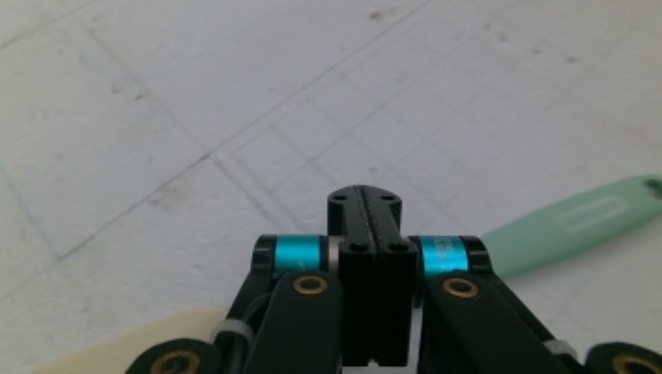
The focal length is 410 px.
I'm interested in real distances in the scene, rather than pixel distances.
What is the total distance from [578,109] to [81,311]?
197 mm

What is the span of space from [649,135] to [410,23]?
109 millimetres

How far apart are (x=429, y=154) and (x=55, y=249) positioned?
139mm

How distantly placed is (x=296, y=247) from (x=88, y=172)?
11.7 centimetres

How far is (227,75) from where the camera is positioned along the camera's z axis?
0.182 m

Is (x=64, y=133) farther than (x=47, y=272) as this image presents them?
Yes

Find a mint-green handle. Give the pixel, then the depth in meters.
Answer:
[582, 223], 0.135 meters

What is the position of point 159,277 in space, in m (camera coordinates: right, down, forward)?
(-0.057, 0.030, 0.132)

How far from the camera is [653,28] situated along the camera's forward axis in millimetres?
189

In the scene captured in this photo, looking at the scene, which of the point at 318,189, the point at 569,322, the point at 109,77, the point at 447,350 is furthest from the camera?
the point at 109,77

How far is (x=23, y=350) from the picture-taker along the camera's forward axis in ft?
0.396

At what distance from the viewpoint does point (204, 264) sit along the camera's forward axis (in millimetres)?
134

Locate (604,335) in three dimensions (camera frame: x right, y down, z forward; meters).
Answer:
(0.081, 0.044, 0.120)

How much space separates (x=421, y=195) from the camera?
0.480 ft

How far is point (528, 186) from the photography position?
0.484 ft

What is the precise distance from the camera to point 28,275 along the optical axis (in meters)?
0.134

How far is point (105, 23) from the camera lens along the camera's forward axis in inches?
8.03

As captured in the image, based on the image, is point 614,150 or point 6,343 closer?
point 6,343
